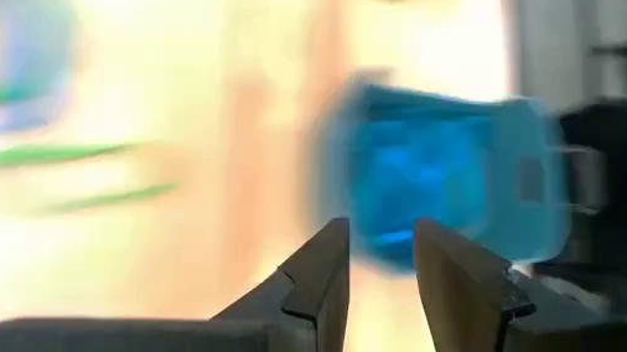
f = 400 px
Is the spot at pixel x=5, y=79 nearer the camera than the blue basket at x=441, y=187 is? yes
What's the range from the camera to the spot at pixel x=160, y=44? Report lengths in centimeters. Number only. 21.1
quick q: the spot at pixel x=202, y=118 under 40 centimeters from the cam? yes
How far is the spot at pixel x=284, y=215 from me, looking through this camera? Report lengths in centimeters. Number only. 22.8
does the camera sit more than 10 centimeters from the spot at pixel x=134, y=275 yes
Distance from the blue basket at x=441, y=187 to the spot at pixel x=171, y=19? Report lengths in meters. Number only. 0.185
